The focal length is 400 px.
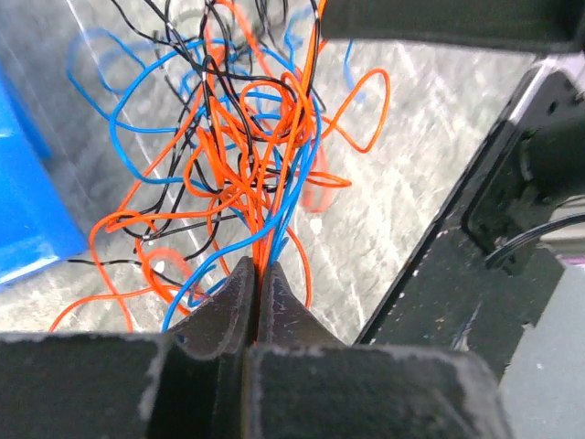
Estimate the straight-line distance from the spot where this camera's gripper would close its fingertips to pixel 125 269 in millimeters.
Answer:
114

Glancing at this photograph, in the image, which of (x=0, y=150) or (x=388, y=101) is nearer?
(x=0, y=150)

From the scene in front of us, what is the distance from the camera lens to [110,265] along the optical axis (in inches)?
8.71

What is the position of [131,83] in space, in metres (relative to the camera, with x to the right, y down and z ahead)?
(-0.098, -0.083, 0.237)

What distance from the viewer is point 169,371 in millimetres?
37

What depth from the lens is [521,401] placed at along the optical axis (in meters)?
0.320

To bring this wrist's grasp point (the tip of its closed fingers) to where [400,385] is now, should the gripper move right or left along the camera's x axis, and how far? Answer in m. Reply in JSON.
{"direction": "right", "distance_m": 0.020}

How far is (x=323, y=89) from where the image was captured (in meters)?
0.288

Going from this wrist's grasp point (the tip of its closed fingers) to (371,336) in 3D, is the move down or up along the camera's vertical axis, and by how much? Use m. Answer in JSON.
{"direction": "down", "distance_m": 0.064}

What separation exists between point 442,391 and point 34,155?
13.6cm

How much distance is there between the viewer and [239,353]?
0.218 ft

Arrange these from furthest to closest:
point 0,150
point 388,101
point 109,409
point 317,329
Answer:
point 388,101, point 0,150, point 317,329, point 109,409

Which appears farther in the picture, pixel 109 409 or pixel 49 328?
pixel 49 328

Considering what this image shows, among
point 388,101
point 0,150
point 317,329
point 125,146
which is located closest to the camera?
point 317,329

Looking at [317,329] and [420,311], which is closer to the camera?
[317,329]

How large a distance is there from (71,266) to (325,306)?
0.159 m

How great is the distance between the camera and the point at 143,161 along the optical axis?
235 millimetres

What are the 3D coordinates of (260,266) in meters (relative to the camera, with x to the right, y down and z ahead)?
(-0.011, 0.016, 0.133)

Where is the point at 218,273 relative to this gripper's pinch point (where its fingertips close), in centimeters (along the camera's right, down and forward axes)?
(-3.5, 1.5, 9.6)

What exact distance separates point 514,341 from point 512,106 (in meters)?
0.204

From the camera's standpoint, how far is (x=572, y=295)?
14.03 inches

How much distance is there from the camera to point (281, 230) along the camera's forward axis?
0.145 metres

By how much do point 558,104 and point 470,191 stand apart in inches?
5.44

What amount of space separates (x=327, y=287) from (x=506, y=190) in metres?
0.179

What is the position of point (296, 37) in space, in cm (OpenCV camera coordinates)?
(0.3, -13.1, 28.4)

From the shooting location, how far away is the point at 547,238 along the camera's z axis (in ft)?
1.154
